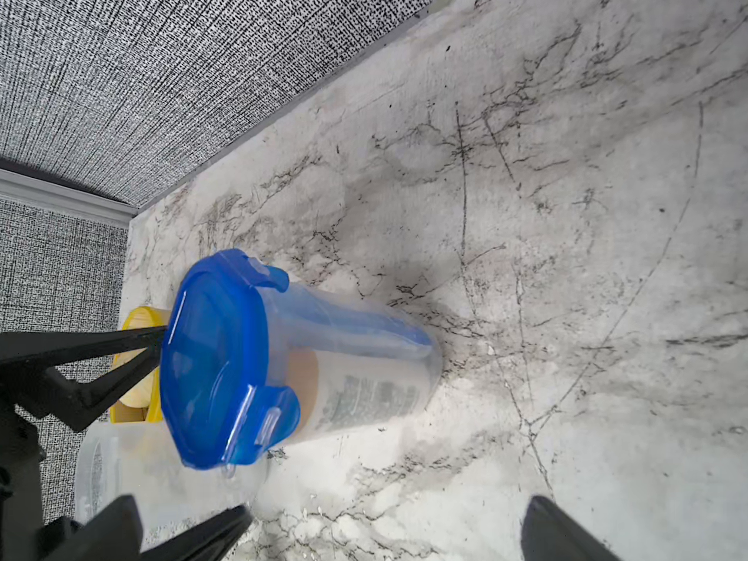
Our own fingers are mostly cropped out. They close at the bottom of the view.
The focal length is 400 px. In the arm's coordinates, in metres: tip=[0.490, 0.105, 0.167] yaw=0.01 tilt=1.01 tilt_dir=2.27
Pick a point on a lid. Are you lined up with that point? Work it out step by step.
Lid: pixel (228, 415)
Spot straight below the gripper: (552, 464)
Gap right in the picture ≈ -0.065 m
Gap up in the picture ≈ 0.023 m
Picture right, in the arm's axes = (cos(yaw), sin(yaw)) = (cos(0.01), sin(0.01)) = (1.000, 0.010)
Picture up, in the arm's axes = (-sin(yaw), cos(yaw)) = (-0.010, 1.000)
Move = gap right × picture right + gap up × picture up = -0.065 × (1.000, 0.010) + 0.023 × (-0.010, 1.000) = (-0.065, 0.022) m
Target = tip + move = (0.490, 0.105) + (-0.065, 0.022) = (0.425, 0.127) m
Distance to move = √((-0.065)² + 0.022²) = 0.069 m
Lined up (within 0.02 m)? 0.069 ≥ 0.02, so no
